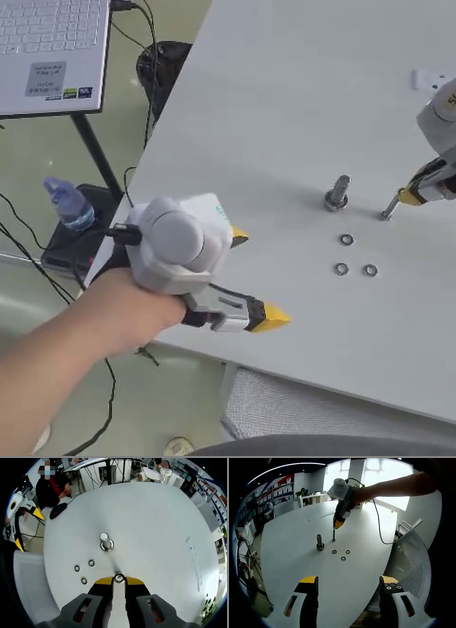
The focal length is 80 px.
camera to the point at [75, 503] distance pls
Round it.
28cm
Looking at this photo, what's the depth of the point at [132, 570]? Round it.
19cm
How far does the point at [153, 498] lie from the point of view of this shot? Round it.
28cm
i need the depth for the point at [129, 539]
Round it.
21cm
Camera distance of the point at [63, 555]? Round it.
20cm
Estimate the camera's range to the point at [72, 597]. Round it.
16cm
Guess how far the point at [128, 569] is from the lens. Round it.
19cm
